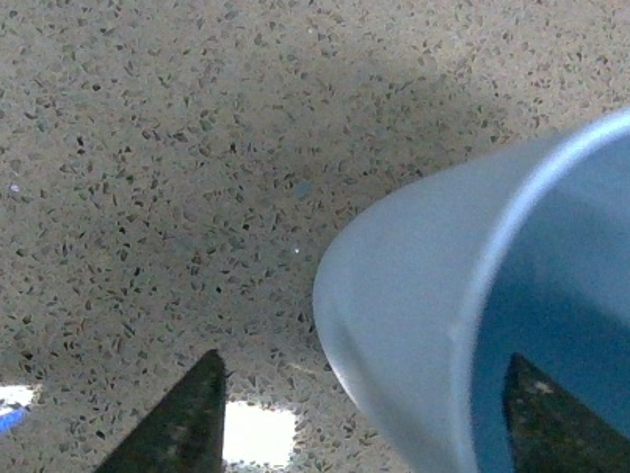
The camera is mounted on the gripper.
Of the point at (x=572, y=79) and the point at (x=267, y=334), which is a longer way from the camera?
a. the point at (x=267, y=334)
b. the point at (x=572, y=79)
b. the point at (x=572, y=79)
Who is nearer to the camera, the point at (x=590, y=91) or the point at (x=604, y=298)?
a. the point at (x=604, y=298)
b. the point at (x=590, y=91)
a. the point at (x=604, y=298)
What's the distance to the point at (x=18, y=282) from the camera position?
a. 565 mm
b. 1062 mm
c. 160 mm
d. 301 mm
c. 160 mm
I'd like the distance from the camera to the point at (x=224, y=68).
a. 252 mm
b. 180 mm
b. 180 mm
Give the 3D distance separating the point at (x=572, y=79) and the point at (x=218, y=144).
a. 69 mm
b. 125 mm
c. 412 mm
d. 227 mm
b. 125 mm
